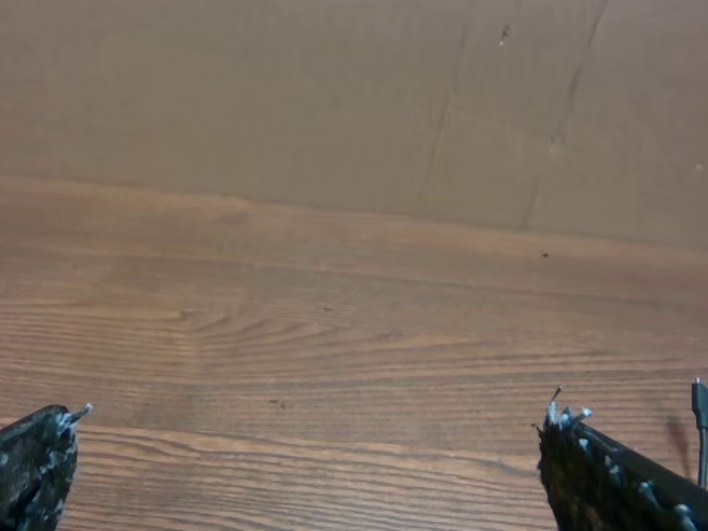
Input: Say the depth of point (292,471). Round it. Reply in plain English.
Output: I'd say 28 centimetres.
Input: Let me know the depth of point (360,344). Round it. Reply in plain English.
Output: Depth: 39 centimetres.
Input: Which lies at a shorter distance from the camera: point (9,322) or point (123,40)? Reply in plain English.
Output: Point (9,322) is closer.
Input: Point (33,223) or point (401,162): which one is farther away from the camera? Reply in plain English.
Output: Probably point (401,162).
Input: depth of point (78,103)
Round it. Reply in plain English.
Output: It's roughly 53 centimetres from the lens.
